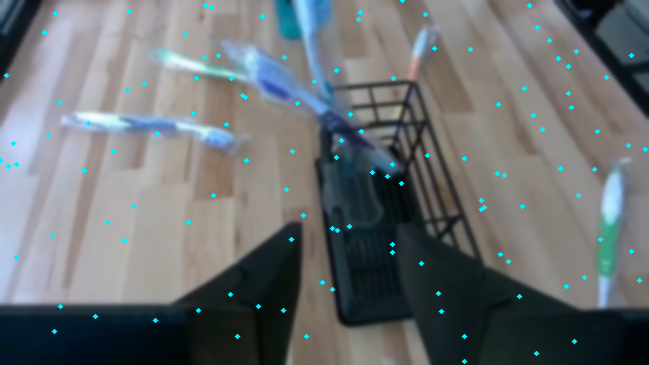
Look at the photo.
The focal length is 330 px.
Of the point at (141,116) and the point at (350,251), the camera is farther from the point at (141,116).
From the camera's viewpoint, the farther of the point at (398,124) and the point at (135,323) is the point at (398,124).
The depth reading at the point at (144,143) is 13.4 inches.
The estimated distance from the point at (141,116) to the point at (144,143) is 1.5 inches.
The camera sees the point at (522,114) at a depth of 14.2 inches.
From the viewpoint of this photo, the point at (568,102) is 14.5 inches away.
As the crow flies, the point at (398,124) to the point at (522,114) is 7.1 inches.
